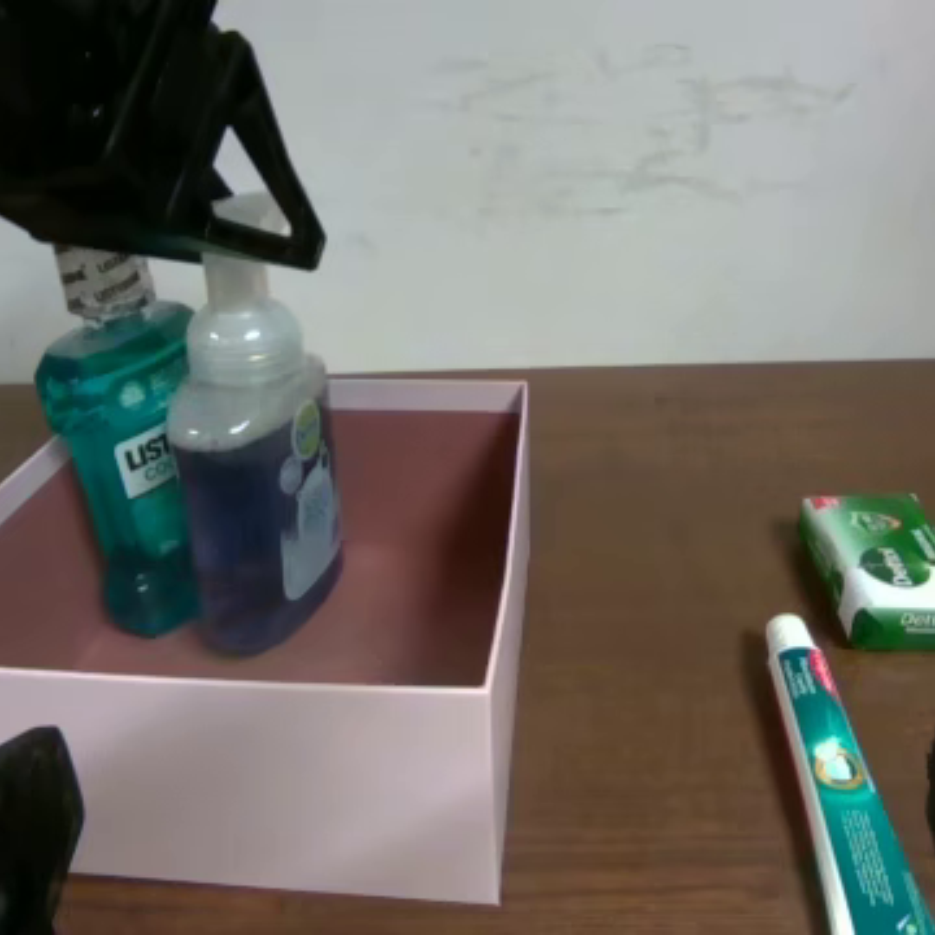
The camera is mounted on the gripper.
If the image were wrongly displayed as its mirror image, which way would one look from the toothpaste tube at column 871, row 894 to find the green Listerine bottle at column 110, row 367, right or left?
right

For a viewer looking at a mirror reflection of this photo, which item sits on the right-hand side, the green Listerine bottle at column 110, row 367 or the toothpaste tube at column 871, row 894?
the green Listerine bottle

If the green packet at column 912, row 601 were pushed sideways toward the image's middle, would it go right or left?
left

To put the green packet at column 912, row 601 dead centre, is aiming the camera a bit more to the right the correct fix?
yes

